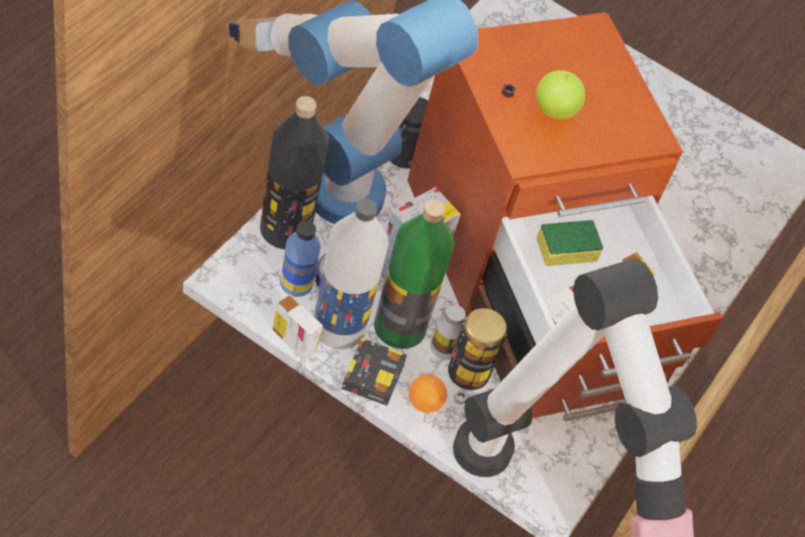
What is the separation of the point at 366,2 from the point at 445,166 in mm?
773

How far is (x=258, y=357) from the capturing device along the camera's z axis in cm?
331.8

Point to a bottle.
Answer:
[447, 332]

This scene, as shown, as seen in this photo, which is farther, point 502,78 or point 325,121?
point 325,121

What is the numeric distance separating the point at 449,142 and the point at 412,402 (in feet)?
1.38

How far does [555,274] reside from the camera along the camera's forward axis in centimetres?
227.5

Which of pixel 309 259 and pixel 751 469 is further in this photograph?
pixel 751 469

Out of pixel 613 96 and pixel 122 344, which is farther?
pixel 122 344

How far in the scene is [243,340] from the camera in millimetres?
3337

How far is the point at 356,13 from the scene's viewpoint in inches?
92.54

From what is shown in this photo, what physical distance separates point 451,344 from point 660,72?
82.8 cm

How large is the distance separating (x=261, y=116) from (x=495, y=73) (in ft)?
2.52

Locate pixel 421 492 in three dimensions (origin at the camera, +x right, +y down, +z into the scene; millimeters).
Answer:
(41, 484, 3182)

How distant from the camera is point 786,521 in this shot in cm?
329.0

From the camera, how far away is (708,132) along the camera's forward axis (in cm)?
277.6

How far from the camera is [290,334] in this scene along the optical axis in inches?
91.06

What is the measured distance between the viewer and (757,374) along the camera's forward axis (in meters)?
3.52

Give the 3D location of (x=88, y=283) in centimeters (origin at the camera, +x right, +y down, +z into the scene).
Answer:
(-56.6, 2.6, 265.6)
